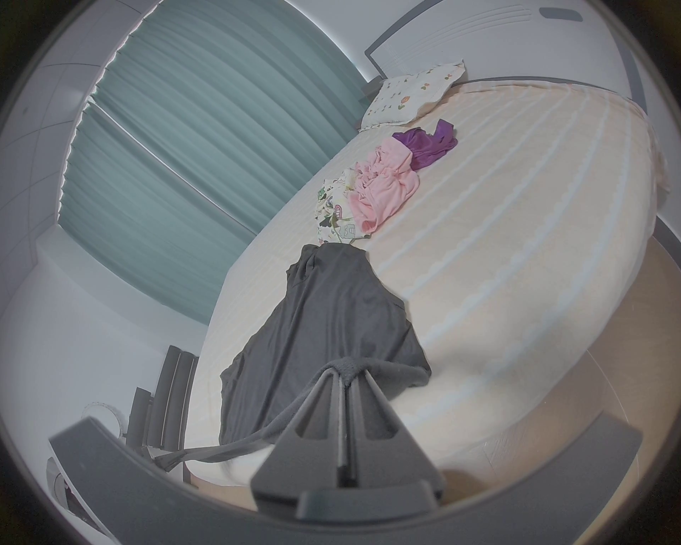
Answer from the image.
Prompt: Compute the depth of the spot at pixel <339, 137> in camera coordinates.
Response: Depth: 140.4 cm.

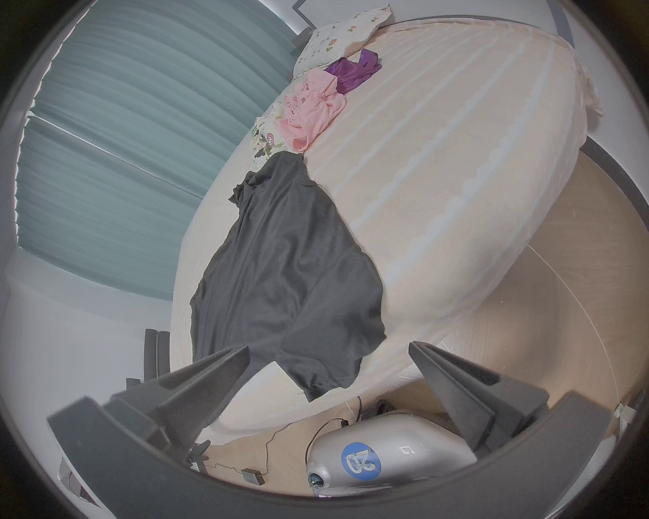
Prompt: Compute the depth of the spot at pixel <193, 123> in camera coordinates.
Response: Depth: 98.9 cm.

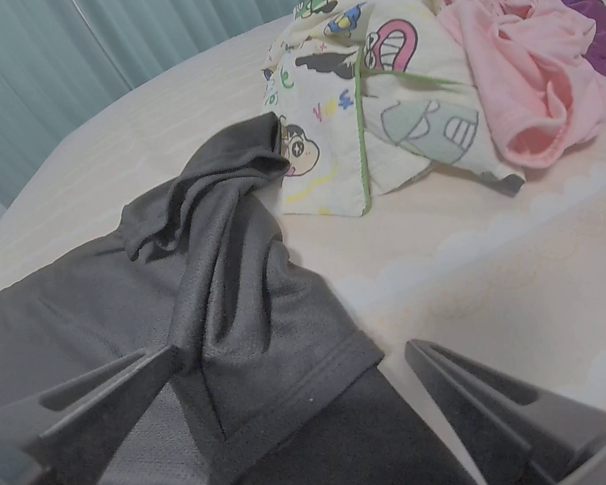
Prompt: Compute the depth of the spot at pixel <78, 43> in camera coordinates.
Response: Depth: 78.7 cm.

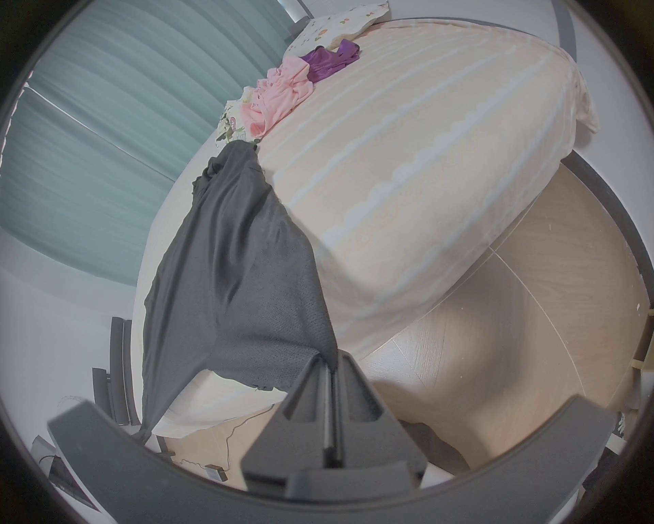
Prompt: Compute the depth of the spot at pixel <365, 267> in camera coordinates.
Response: Depth: 14.1 cm.

